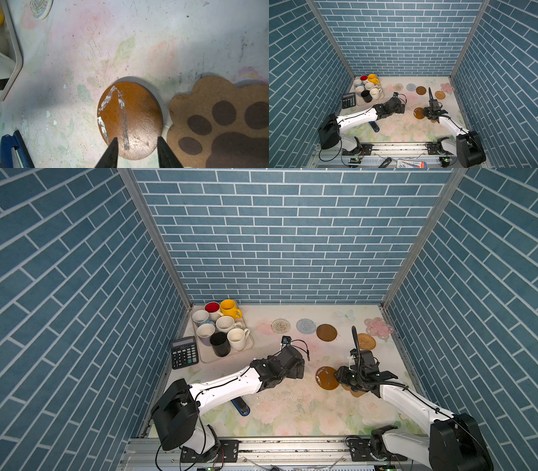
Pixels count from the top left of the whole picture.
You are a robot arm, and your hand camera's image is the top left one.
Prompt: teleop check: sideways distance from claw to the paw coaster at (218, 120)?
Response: Just about 0.09 meters right.

